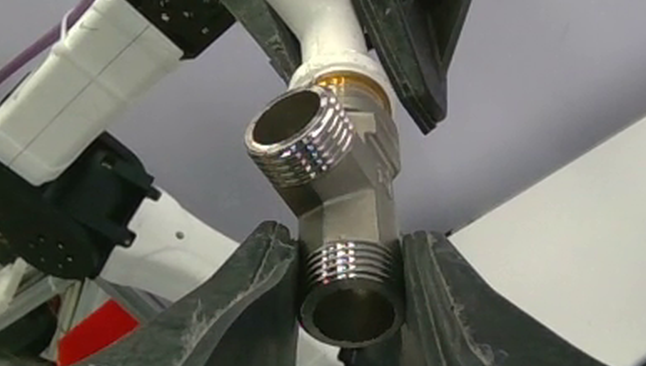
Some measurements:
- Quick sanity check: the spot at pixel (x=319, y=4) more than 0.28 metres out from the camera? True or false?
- False.
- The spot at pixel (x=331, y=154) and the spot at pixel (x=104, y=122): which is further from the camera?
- The spot at pixel (x=104, y=122).
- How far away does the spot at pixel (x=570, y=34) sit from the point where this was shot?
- Approx. 0.780 metres.
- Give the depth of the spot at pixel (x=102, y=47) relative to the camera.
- Approx. 0.408 metres.
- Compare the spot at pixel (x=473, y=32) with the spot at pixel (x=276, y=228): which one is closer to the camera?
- The spot at pixel (x=276, y=228).
